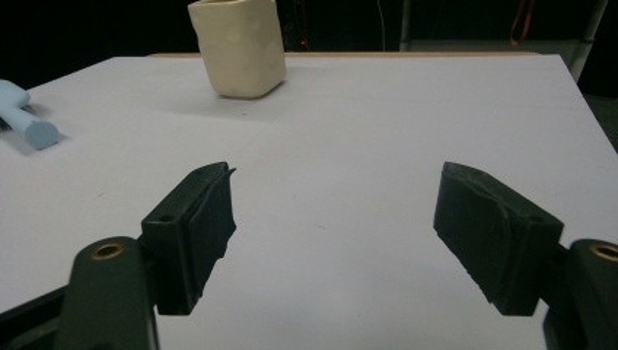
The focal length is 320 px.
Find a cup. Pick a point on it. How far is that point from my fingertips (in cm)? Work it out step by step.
Where the fingertips would meet: at (333, 193), depth: about 11.2 cm
Cup: at (239, 45), depth: about 34.3 cm
Ahead = object depth - fingertip depth = 34.3 - 11.2 = 23.1 cm
Right of the fingertips: about -8.3 cm
Down from the fingertips: about -14.6 cm
Distance = sqrt(ahead^2 + right^2 + down^2) = sqrt(23.1^2 + (-8.3)^2 + (-14.6)^2) = 28.6 cm
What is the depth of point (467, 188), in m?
0.085
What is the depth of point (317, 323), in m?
0.149
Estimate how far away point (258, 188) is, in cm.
23.9
